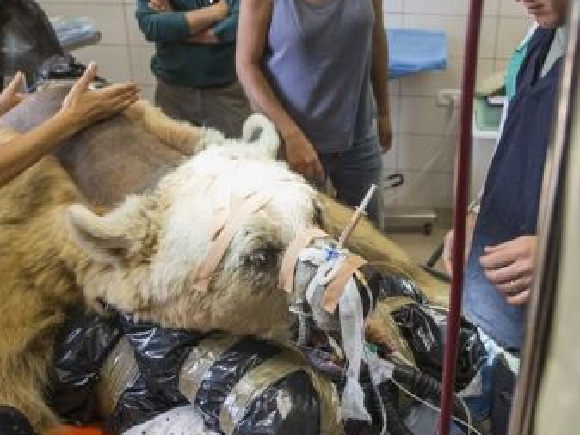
Estimate the camera's range to the woman with dark curly hair at x=319, y=28. Round it.
2.3 metres
Give the depth of the brown bear relative to the camera. Round it.
1.6 metres
What is the longest dimension of the surgical tape on bear's head at x=228, y=236? Round it.
0.2 metres
